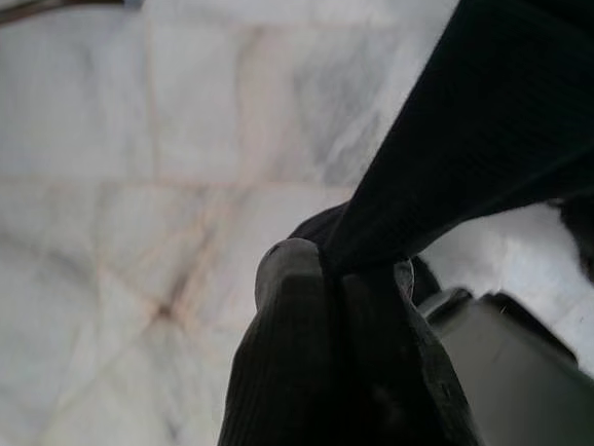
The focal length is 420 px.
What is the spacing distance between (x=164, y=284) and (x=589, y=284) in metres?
0.65

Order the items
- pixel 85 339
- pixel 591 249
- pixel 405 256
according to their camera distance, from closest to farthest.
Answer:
pixel 405 256
pixel 591 249
pixel 85 339

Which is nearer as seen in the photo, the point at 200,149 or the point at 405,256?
the point at 405,256

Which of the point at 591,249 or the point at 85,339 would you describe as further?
the point at 85,339

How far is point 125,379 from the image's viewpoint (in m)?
0.71

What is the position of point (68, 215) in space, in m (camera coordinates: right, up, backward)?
(-0.397, 0.013, -0.726)

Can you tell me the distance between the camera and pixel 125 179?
2.273ft

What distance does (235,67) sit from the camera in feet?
2.14

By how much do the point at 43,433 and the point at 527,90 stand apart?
0.96m

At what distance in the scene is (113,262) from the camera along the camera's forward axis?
70.4 cm

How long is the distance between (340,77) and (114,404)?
2.174 feet

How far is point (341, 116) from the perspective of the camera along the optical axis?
0.63 metres

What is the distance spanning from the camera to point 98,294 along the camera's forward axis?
2.339ft

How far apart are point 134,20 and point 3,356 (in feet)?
2.14

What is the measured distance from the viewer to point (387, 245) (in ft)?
0.24

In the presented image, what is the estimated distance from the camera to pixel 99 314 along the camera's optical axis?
28.14 inches

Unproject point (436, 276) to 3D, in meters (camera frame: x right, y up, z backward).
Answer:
(0.203, -0.079, -0.609)
